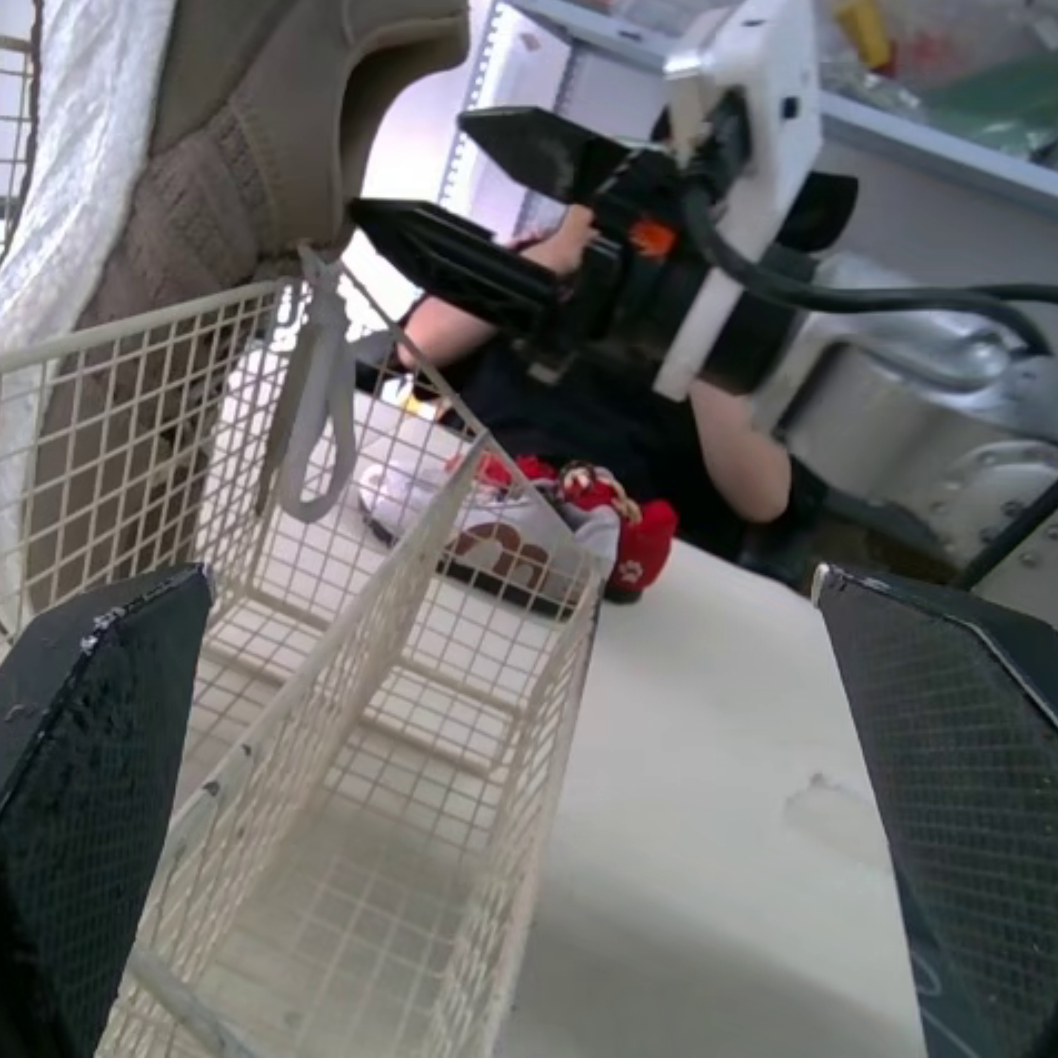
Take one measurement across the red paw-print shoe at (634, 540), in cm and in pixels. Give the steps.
Actual size ~ 8.2 cm
Edges: (605, 470), (652, 582)
Size in the image = sqrt((652 - 605)**2 + (582 - 470)**2) = 121 px
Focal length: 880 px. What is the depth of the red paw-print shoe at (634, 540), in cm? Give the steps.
Depth = focal length * actual size / size in the image = 880 * 8.2 / 121 = 59.6 cm
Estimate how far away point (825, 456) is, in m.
0.29
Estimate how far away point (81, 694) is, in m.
0.07
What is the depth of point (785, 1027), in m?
0.33
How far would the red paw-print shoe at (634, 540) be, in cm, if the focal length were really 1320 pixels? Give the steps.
Depth = focal length * actual size / size in the image = 1320 * 8.2 / 121 = 89.5 cm
